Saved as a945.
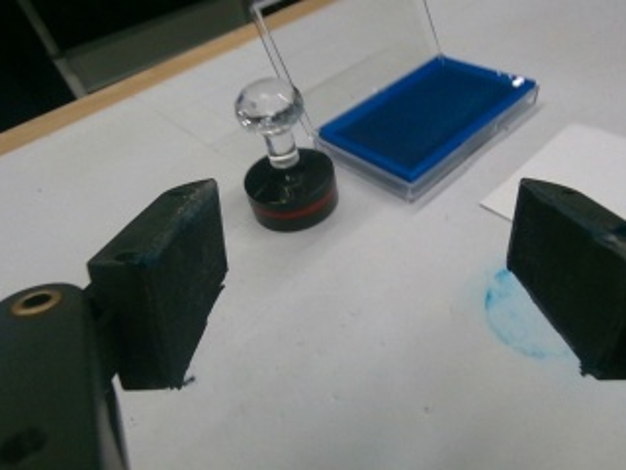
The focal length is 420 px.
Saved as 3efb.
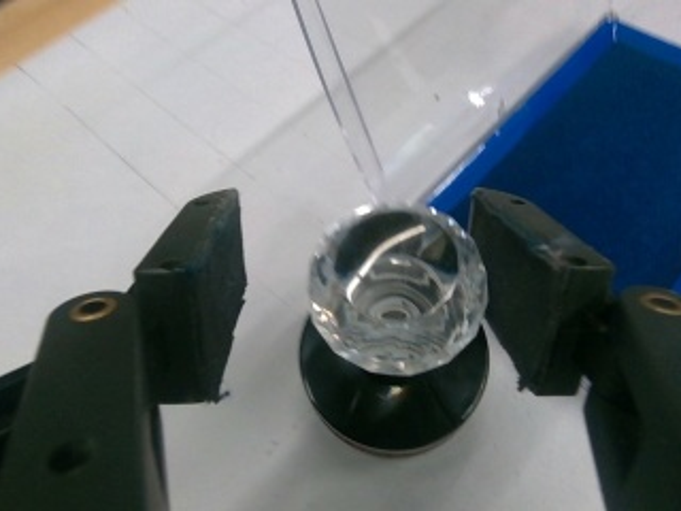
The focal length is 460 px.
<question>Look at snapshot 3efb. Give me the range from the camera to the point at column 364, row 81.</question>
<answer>8.3 inches</answer>
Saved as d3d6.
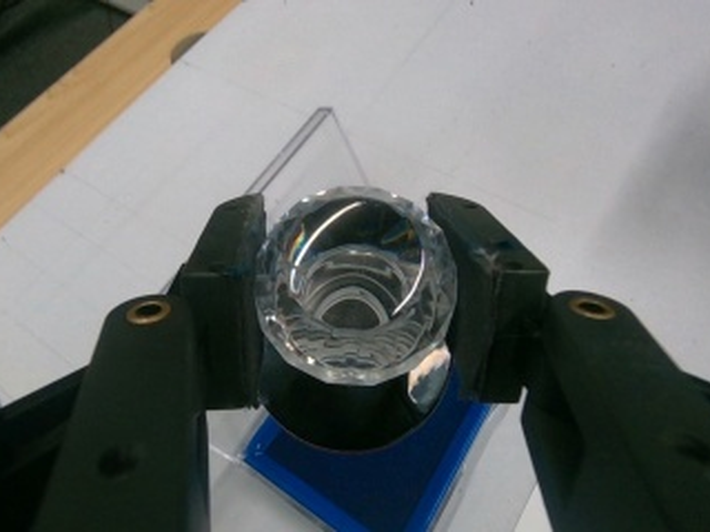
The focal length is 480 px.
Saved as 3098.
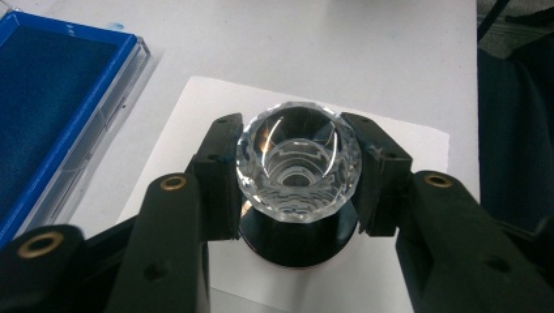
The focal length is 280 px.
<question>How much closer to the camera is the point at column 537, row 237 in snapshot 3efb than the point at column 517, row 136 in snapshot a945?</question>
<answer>7.2 inches</answer>
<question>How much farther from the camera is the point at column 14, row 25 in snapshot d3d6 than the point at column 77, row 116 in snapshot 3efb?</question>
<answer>48.9 inches</answer>
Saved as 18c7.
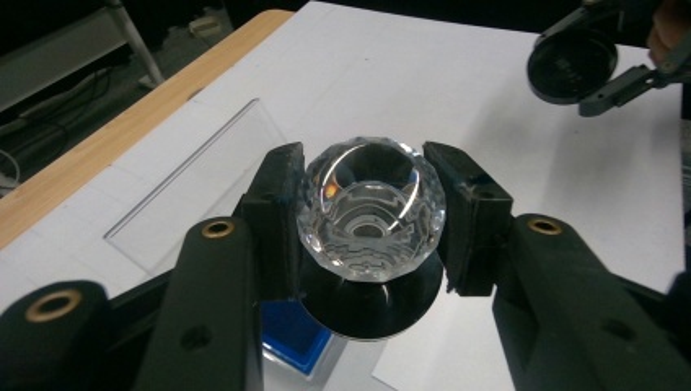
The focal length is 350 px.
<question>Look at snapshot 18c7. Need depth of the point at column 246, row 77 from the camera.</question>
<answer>17.7 inches</answer>
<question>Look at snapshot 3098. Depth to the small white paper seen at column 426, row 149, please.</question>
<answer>5.7 inches</answer>
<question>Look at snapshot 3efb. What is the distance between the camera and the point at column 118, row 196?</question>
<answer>7.4 inches</answer>
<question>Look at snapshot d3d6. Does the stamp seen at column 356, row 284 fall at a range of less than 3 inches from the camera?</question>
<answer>no</answer>
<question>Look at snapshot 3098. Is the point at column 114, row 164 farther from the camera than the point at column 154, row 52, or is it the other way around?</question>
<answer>the point at column 154, row 52</answer>
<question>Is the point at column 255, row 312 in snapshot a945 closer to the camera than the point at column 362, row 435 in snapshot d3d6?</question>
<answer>no</answer>
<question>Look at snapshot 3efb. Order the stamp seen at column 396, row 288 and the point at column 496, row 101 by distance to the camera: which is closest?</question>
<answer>the stamp seen at column 396, row 288</answer>
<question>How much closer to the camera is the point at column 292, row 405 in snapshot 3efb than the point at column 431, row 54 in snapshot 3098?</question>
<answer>1.0 inches</answer>
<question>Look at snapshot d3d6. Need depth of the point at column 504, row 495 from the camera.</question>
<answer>8.5 inches</answer>
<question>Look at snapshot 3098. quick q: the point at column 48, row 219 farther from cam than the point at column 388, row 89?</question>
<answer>no</answer>
